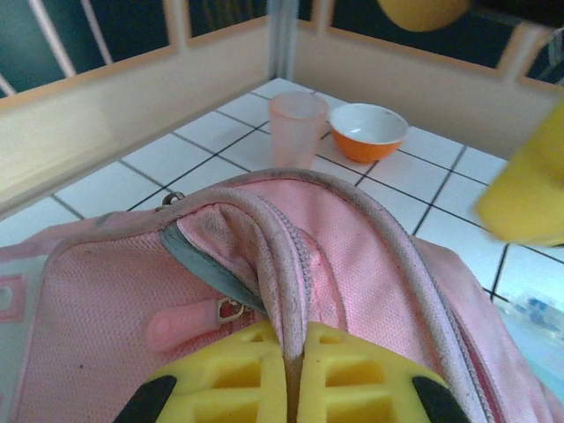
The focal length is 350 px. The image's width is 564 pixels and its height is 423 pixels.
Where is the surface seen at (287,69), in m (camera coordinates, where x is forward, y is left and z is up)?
(0.769, -0.016, 0.319)

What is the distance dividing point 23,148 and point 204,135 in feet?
0.801

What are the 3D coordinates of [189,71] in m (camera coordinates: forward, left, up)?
(0.593, 0.155, 0.242)

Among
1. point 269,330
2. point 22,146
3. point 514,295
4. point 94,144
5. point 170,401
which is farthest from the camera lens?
point 94,144

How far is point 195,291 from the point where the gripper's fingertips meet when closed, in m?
0.045

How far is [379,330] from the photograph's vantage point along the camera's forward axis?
0.095 meters

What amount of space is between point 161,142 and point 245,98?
204mm

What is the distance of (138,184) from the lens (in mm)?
467

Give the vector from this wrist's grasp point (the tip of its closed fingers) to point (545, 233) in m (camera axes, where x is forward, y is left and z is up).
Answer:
(0.020, -0.086, 0.028)

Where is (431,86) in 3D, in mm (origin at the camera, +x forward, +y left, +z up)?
(627, -273, 229)

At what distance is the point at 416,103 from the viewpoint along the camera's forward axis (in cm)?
65.5

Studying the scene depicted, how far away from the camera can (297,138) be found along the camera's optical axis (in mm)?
451

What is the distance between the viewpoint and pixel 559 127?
7.3cm

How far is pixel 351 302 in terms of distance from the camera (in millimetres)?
99

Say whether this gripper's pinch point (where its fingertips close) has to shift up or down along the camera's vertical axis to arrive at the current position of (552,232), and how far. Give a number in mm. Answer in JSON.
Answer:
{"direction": "up", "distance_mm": 28}

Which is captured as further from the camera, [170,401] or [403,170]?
[403,170]

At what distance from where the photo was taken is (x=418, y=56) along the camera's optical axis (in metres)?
0.616

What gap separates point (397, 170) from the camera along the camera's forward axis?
0.527 metres

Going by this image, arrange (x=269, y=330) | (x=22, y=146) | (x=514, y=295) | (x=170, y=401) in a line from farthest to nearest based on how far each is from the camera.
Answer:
1. (x=22, y=146)
2. (x=514, y=295)
3. (x=269, y=330)
4. (x=170, y=401)

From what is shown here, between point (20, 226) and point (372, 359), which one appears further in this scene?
point (20, 226)

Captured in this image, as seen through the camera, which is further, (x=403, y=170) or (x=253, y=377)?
(x=403, y=170)

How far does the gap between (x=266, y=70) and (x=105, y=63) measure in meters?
0.385

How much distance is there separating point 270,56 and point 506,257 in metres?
0.599

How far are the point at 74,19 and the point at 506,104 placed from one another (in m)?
0.645

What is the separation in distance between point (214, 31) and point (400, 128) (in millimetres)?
359

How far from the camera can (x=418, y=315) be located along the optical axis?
0.096 metres

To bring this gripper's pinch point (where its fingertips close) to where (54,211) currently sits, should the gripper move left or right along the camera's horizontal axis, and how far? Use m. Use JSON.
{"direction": "left", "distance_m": 0.277}
